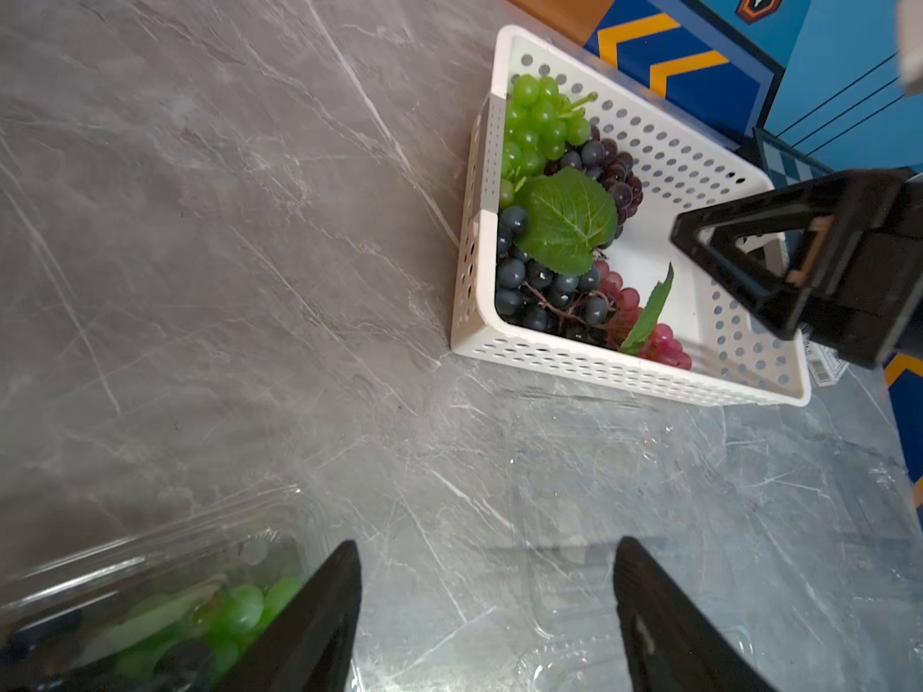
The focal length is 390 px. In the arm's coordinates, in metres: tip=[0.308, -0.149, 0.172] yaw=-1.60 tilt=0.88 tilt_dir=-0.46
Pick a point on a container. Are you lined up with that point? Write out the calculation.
Container: pixel (124, 589)
Going straight down, the gripper lands at: (371, 509)
Gap right in the picture ≈ -0.107 m
Gap up in the picture ≈ -0.029 m
Picture right, in the arm's axes = (cos(yaw), sin(yaw)) = (cos(-1.60), sin(-1.60)) = (-0.029, -1.000)
Picture up, in the arm's axes = (-sin(yaw), cos(yaw)) = (1.000, -0.029)
Move = gap right × picture right + gap up × picture up = -0.107 × (-0.029, -1.000) + (-0.029) × (1.000, -0.029) = (-0.026, 0.108) m
New position = tip + move = (0.308, -0.149) + (-0.026, 0.108) = (0.282, -0.041) m
Distance to move = √((-0.026)² + 0.108²) = 0.111 m
Lined up (within 0.02 m)? 0.111 ≥ 0.02, so no
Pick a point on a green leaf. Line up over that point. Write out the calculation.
Green leaf: pixel (567, 203)
Going straight down, the gripper lands at: (371, 509)
Gap right in the picture ≈ 0.100 m
Gap up in the picture ≈ 0.184 m
Picture right, in the arm's axes = (cos(yaw), sin(yaw)) = (cos(-1.60), sin(-1.60)) = (-0.029, -1.000)
Picture up, in the arm's axes = (-sin(yaw), cos(yaw)) = (1.000, -0.029)
Move = gap right × picture right + gap up × picture up = 0.100 × (-0.029, -1.000) + 0.184 × (1.000, -0.029) = (0.181, -0.105) m
New position = tip + move = (0.308, -0.149) + (0.181, -0.105) = (0.489, -0.254) m
Distance to move = √(0.181² + (-0.105)²) = 0.209 m
Lined up before moving (within 0.02 m)? 0.209 ≥ 0.02, so no
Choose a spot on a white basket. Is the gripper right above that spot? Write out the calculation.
White basket: pixel (747, 368)
Going straight down, the gripper lands at: (371, 509)
Gap right in the picture ≈ 0.311 m
Gap up in the picture ≈ 0.103 m
Picture right, in the arm's axes = (cos(yaw), sin(yaw)) = (cos(-1.60), sin(-1.60)) = (-0.029, -1.000)
Picture up, in the arm's axes = (-sin(yaw), cos(yaw)) = (1.000, -0.029)
Move = gap right × picture right + gap up × picture up = 0.311 × (-0.029, -1.000) + 0.103 × (1.000, -0.029) = (0.094, -0.314) m
New position = tip + move = (0.308, -0.149) + (0.094, -0.314) = (0.402, -0.463) m
Distance to move = √(0.094² + (-0.314)²) = 0.328 m
Lined up (within 0.02 m)? 0.328 ≥ 0.02, so no
